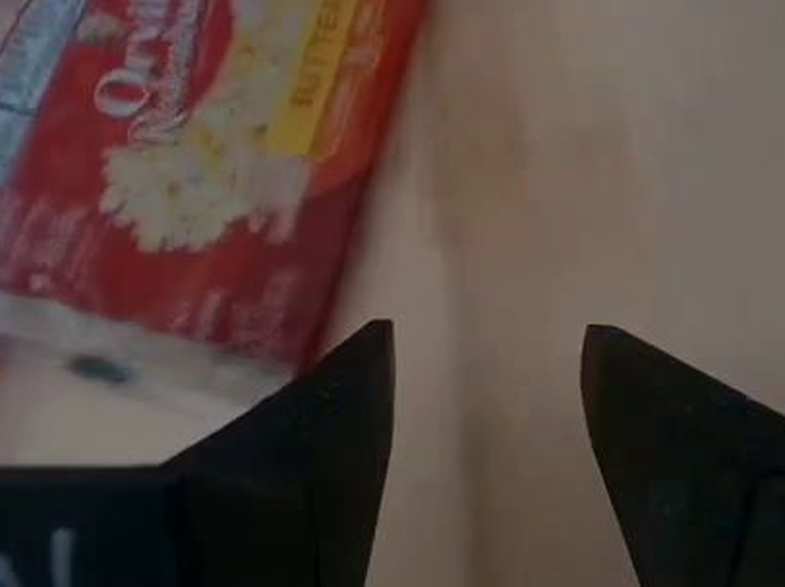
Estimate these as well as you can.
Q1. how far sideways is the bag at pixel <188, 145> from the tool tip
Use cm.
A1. Left 7.7cm

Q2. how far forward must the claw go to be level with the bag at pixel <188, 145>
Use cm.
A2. 6.8cm

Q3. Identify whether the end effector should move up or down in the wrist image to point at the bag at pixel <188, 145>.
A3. Up

